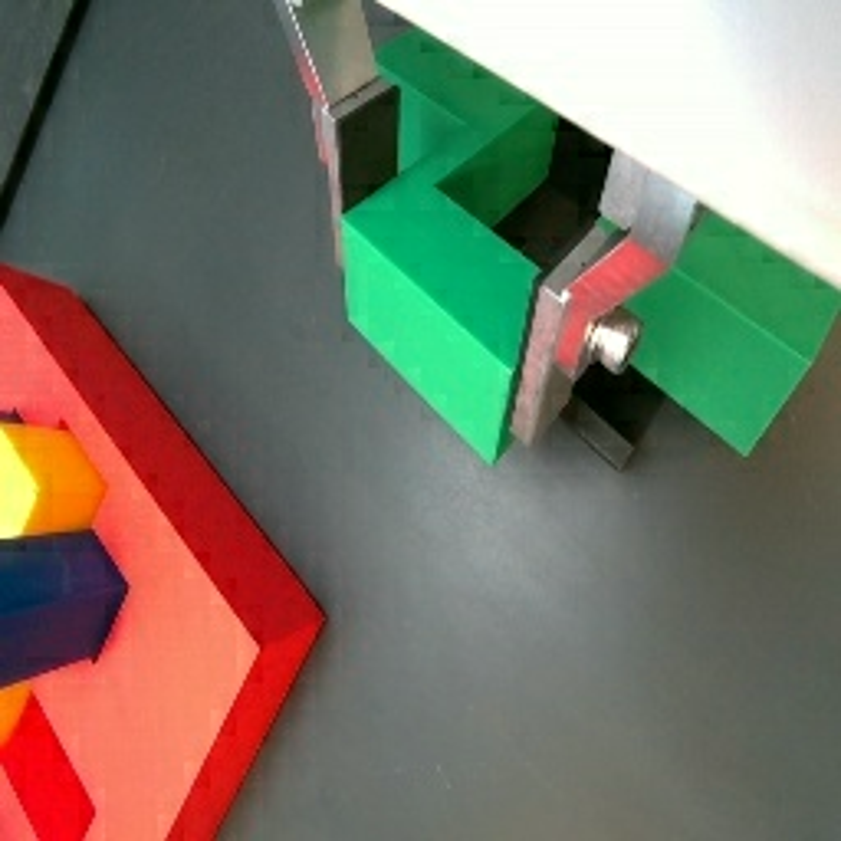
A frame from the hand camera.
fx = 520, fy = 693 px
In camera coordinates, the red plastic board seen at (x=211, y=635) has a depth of 20.4 cm.
